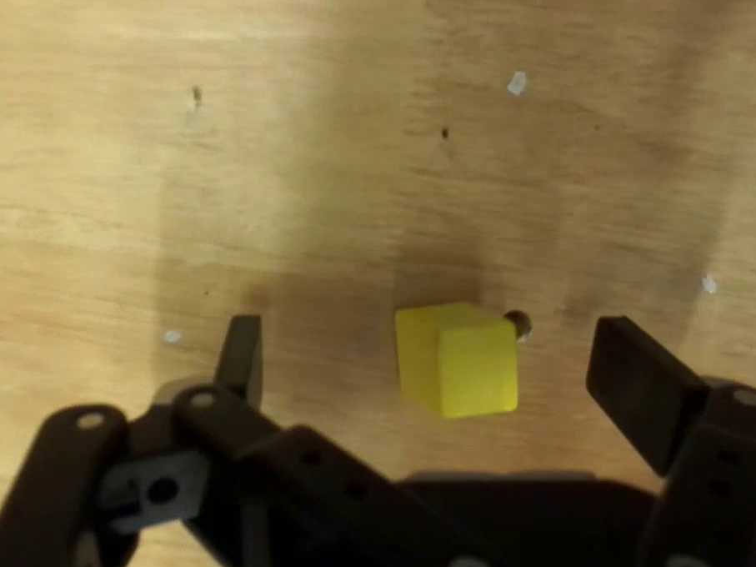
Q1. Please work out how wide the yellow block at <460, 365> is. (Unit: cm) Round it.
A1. 3 cm

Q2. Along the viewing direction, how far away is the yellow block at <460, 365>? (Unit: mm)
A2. 163 mm

